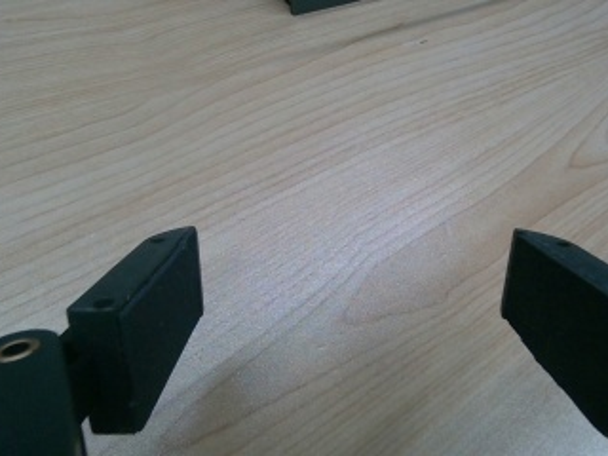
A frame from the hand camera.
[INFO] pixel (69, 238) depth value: 13.9 cm.
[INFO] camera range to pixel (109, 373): 6.6 cm.
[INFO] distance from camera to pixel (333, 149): 17.3 cm.
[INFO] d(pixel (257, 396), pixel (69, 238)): 8.2 cm.
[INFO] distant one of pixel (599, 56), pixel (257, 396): Pixel (599, 56).
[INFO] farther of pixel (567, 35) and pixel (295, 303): Pixel (567, 35).
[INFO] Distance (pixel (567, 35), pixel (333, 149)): 18.9 cm.
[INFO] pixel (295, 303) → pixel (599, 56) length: 24.2 cm.
